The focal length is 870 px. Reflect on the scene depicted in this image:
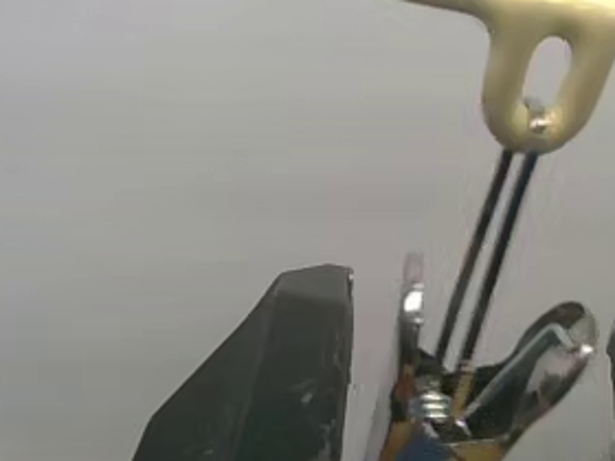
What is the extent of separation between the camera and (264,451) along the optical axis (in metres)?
0.067

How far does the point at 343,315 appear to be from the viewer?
8.9cm

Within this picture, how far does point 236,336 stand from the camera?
0.085 metres

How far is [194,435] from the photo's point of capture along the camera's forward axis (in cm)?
7.0

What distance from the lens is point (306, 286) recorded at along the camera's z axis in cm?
9.4
